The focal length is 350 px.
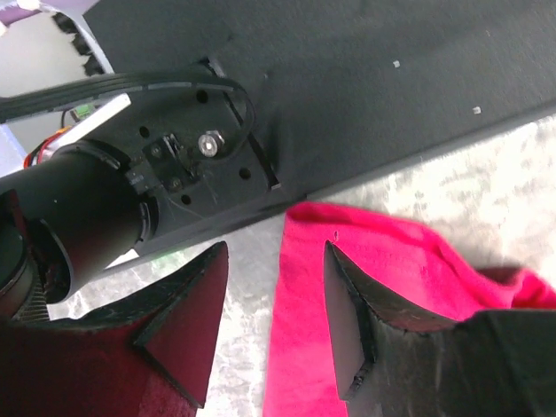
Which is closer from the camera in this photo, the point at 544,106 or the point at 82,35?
the point at 544,106

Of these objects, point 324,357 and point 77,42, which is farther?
point 324,357

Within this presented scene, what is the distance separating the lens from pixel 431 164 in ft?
0.497

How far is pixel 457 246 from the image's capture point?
0.538ft

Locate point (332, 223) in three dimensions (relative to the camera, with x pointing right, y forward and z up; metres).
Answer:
(0.027, 0.174, -0.007)

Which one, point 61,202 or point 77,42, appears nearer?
point 61,202

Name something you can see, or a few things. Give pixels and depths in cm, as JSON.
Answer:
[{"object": "black base plate", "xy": [368, 67], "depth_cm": 14.1}]

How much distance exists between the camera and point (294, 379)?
0.236 meters

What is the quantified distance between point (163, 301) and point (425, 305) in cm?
13.7

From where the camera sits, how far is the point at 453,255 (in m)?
0.152

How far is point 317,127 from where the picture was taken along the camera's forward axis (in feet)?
0.519

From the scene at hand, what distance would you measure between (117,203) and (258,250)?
0.079 m

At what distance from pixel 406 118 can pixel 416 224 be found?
5.0cm

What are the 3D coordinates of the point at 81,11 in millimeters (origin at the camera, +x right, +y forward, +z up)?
(-93, 166, 93)

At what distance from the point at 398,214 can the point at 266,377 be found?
163mm

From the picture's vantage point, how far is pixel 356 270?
11.0 centimetres

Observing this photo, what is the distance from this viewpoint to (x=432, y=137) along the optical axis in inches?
5.73

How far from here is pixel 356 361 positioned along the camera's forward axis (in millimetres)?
77
